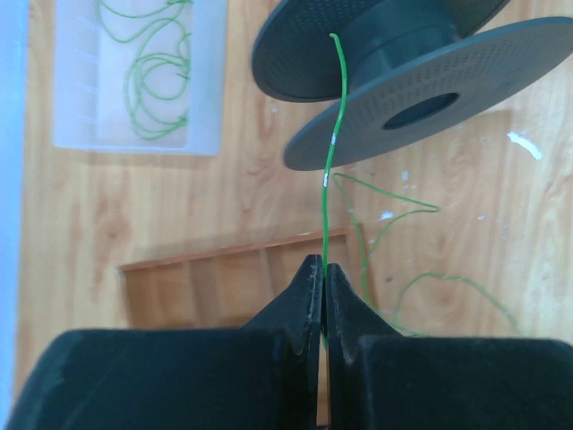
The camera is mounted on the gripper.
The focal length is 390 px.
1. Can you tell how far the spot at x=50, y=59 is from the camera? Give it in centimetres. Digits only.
51.6
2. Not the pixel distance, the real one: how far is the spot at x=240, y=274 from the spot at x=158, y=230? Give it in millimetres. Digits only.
117
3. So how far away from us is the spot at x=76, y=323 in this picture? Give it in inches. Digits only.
20.3
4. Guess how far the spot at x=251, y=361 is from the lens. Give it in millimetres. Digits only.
33
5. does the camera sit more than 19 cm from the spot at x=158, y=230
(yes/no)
Yes.
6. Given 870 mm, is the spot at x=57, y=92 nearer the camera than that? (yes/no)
Yes.
